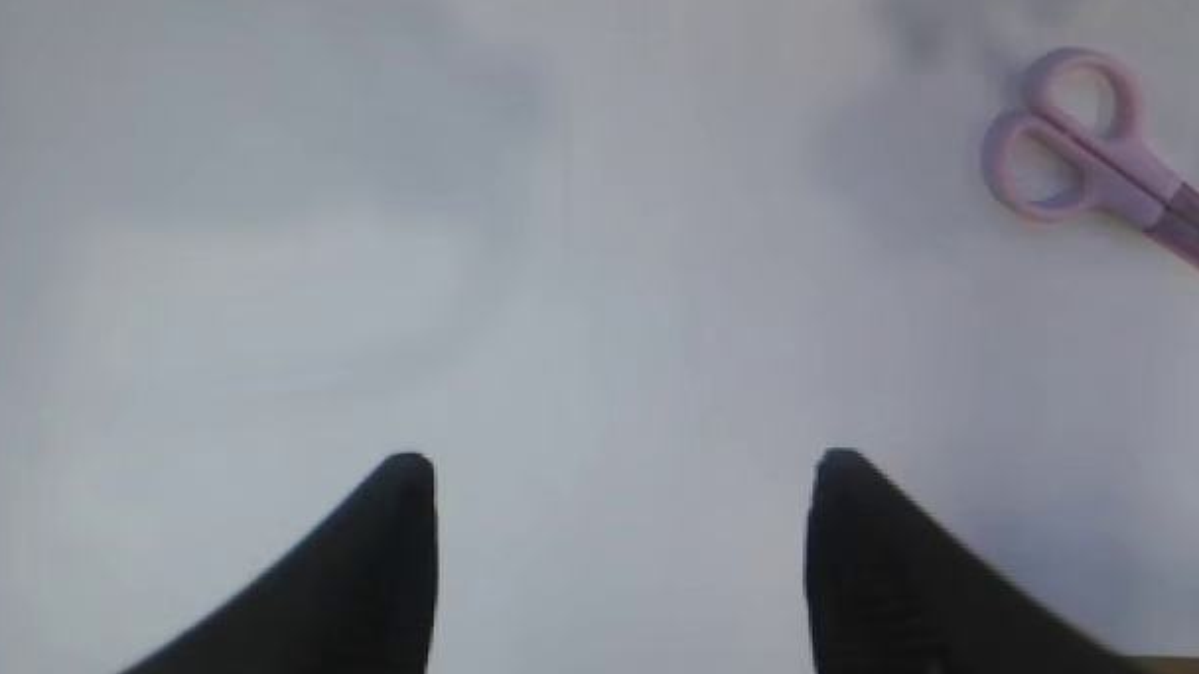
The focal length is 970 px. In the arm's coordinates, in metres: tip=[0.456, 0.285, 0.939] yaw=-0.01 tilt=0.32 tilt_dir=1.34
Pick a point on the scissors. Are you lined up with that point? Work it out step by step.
Scissors: pixel (1125, 178)
Spot straight below the gripper: (576, 346)
Error right in the picture ≈ 0.165 m
Error up in the picture ≈ 0.053 m
Picture right, in the arm's axes = (cos(yaw), sin(yaw)) = (cos(-0.01), sin(-0.01)) = (1.000, -0.010)
Picture up, in the arm's axes = (-sin(yaw), cos(yaw)) = (0.010, 1.000)
Move = error right × picture right + error up × picture up = 0.165 × (1.000, -0.010) + 0.053 × (0.010, 1.000) = (0.166, 0.051) m
Target = tip + move = (0.456, 0.285) + (0.166, 0.051) = (0.622, 0.336) m
Distance to move = √(0.166² + 0.051²) = 0.174 m
Lined up (within 0.02 m)? 0.174 ≥ 0.02, so no
